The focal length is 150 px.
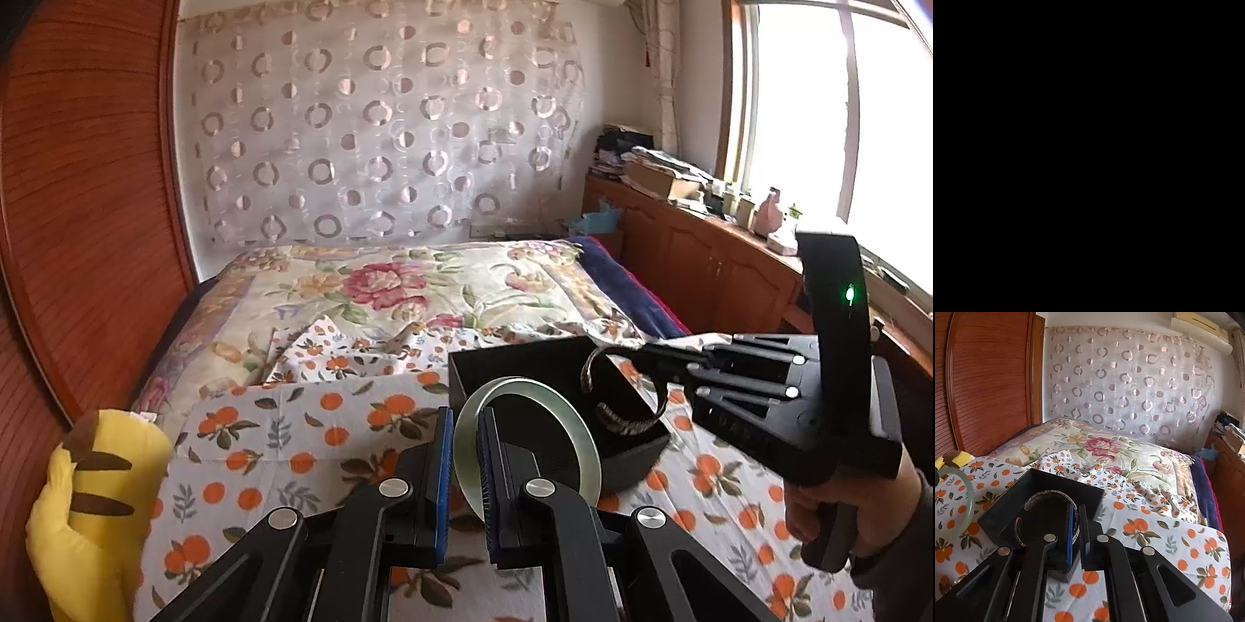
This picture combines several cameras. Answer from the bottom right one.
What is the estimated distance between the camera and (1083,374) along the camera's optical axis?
1724mm

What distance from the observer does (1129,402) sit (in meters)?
1.755

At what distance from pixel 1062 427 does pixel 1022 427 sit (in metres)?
0.361

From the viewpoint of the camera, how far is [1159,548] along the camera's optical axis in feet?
0.609

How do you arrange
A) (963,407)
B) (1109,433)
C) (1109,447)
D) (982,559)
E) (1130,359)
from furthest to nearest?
(1130,359), (1109,433), (1109,447), (963,407), (982,559)

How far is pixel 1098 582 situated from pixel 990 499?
0.775ft

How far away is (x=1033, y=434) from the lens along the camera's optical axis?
3.358ft

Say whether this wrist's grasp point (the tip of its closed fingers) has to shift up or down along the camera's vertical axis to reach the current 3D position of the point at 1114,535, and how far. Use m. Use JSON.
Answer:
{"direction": "down", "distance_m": 0.062}

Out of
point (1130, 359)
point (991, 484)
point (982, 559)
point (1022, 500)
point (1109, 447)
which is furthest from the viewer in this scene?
point (1130, 359)

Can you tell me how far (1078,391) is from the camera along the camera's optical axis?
1.873 metres

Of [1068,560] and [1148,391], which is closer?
[1068,560]

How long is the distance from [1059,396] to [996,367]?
137.8 centimetres

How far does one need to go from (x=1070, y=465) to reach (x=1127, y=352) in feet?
5.469

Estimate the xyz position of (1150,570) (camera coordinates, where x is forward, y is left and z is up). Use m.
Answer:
(0.053, -0.030, -0.048)

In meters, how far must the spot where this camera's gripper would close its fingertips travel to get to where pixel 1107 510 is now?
0.130

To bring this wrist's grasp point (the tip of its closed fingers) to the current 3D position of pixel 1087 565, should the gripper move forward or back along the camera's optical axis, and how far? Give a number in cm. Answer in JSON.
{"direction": "back", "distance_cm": 6.1}

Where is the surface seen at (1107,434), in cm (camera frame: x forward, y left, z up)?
(127.0, -15.9, 28.6)

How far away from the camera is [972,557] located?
0.426ft

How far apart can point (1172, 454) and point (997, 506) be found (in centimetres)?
124.3

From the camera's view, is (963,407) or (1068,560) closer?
(1068,560)

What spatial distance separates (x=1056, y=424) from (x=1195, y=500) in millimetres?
1214

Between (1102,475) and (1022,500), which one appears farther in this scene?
(1102,475)

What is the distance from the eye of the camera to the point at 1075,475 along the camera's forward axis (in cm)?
70.9

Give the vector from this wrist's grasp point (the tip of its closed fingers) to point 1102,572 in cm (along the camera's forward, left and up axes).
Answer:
(2.7, -3.1, -9.4)

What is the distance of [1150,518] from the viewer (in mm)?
235

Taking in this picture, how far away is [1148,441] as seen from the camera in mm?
1925

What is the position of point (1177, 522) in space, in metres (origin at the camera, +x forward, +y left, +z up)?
(0.227, -0.168, -0.101)
